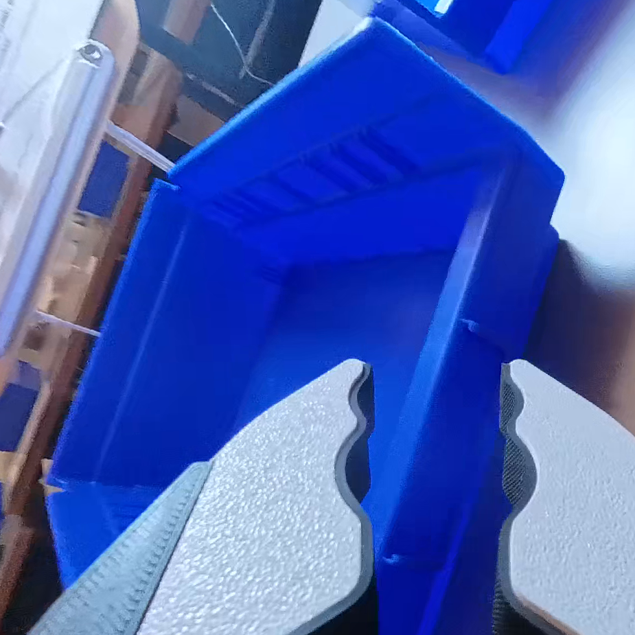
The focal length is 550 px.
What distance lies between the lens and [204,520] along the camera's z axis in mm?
84

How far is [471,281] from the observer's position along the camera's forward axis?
170 mm

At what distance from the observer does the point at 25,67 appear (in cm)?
42.7

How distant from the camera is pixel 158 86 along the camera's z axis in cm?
175.8

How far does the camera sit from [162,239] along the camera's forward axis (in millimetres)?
406

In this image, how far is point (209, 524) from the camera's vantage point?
0.083 metres

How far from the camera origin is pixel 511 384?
4.40 inches

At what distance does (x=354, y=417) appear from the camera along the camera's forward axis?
10.5cm

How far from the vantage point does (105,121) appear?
1.449ft

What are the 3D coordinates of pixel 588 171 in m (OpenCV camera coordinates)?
(0.110, -0.056, 0.213)

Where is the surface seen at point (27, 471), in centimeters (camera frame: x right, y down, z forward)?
(-70.5, 42.4, 157.1)
